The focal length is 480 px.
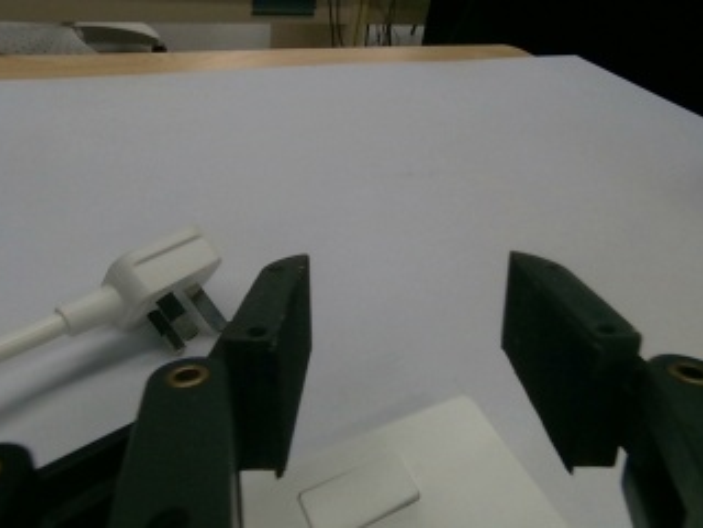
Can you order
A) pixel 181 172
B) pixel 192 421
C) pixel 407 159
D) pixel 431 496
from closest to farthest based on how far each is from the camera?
pixel 192 421
pixel 431 496
pixel 181 172
pixel 407 159

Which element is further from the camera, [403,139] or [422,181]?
[403,139]

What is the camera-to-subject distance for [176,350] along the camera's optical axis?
0.173m

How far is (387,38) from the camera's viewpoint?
1723mm

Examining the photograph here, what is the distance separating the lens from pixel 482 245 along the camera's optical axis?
10.22 inches

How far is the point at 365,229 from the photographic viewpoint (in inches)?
9.92

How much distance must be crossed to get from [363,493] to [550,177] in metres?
0.284

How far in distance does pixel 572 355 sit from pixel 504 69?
521 mm

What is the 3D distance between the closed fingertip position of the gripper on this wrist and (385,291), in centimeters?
10.6

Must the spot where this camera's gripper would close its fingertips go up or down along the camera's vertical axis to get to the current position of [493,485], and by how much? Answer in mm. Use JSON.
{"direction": "down", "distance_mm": 53}

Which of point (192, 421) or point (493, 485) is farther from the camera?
point (493, 485)

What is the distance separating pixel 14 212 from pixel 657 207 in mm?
388

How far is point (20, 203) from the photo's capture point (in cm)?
22.2

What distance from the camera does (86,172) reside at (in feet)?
0.818

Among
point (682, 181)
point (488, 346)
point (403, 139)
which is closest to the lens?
point (488, 346)

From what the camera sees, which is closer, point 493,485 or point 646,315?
point 493,485

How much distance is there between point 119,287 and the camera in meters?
0.155

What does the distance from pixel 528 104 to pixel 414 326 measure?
33.0 centimetres

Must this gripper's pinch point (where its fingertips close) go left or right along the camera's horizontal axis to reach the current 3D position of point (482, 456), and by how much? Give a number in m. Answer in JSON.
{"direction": "right", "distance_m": 0.026}

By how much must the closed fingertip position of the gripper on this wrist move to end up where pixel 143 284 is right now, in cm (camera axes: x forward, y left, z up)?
(4.0, 7.8, 0.1)

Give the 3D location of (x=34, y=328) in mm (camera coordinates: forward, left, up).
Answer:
(144, 95, -19)

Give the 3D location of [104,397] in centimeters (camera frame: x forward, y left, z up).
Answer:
(15.8, 8.2, -4.4)

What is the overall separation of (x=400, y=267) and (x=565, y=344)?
6.14 inches

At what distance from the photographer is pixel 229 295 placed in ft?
0.660

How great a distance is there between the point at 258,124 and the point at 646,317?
10.16 inches

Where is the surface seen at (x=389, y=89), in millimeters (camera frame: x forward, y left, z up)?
(413, -33, 152)

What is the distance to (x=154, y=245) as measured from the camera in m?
0.160
